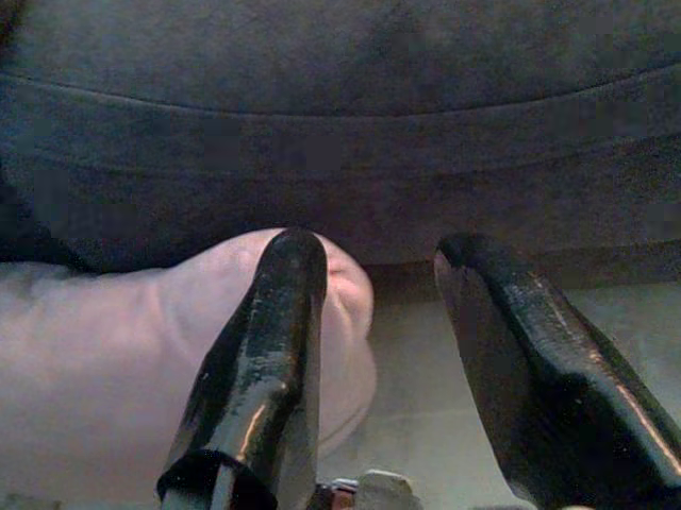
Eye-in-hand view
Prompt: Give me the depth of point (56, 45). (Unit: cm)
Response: 24.3 cm

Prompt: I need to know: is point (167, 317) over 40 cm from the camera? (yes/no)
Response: No

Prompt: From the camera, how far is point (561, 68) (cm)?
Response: 25.3 cm

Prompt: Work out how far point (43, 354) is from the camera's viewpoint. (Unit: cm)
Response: 25.2 cm

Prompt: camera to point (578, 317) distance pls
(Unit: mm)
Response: 63 mm

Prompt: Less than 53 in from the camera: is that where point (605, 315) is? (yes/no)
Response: Yes

